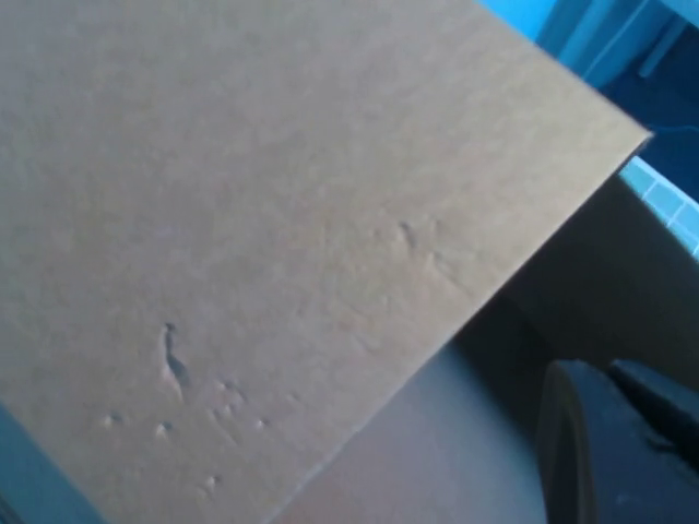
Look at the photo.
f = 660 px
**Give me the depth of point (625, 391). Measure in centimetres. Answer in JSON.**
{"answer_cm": 10.3}

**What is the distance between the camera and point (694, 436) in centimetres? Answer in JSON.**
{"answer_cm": 8.9}

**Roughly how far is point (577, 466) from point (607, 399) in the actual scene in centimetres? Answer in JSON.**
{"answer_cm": 1.6}

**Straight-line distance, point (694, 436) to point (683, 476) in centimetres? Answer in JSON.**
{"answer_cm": 1.1}

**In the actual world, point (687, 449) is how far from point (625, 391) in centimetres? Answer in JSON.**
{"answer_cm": 1.7}

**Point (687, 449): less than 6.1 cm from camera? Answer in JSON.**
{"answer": false}

